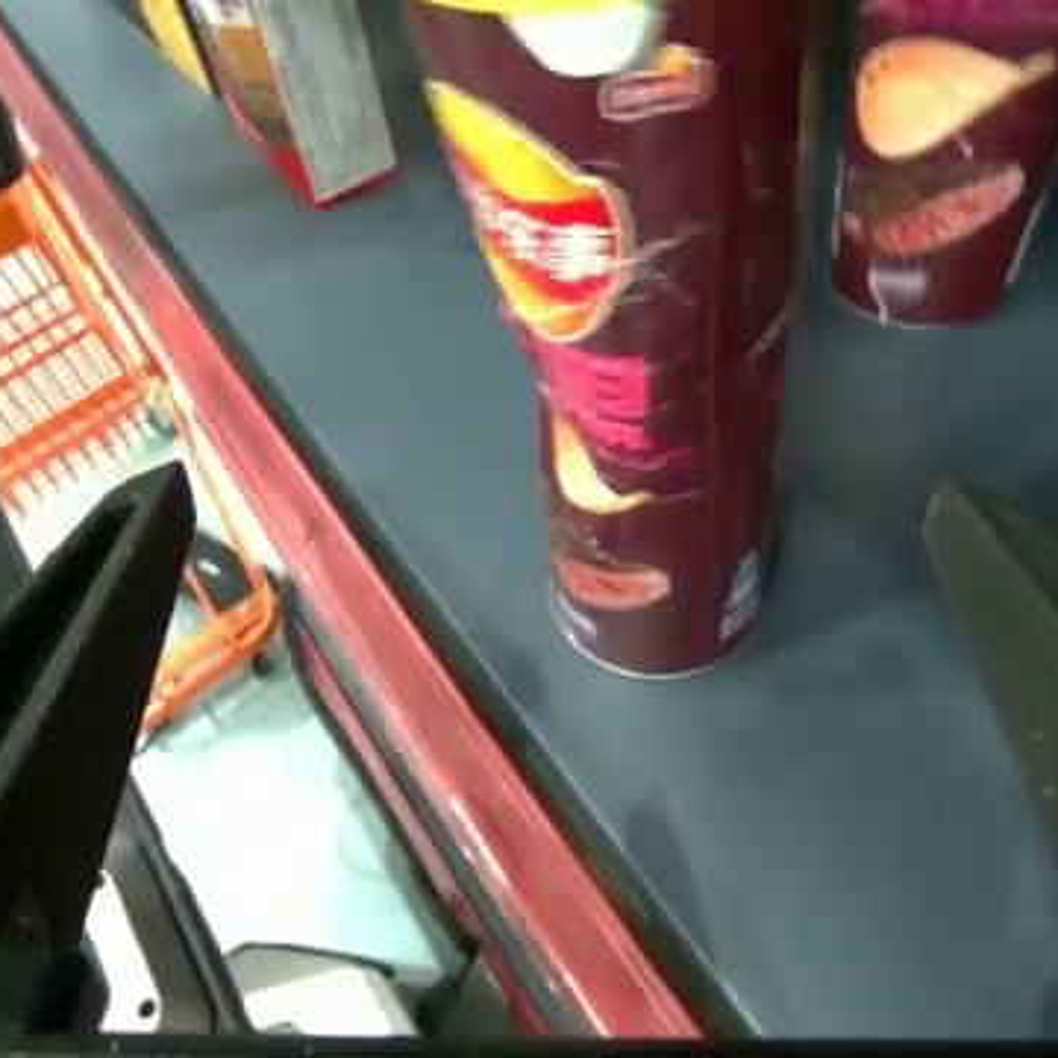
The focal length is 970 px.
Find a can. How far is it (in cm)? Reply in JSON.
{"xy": [977, 69], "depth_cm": 27.0}
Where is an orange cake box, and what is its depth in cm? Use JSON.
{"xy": [289, 57], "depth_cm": 39.3}
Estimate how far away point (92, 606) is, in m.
0.093
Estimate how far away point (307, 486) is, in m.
0.354
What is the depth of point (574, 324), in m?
0.167
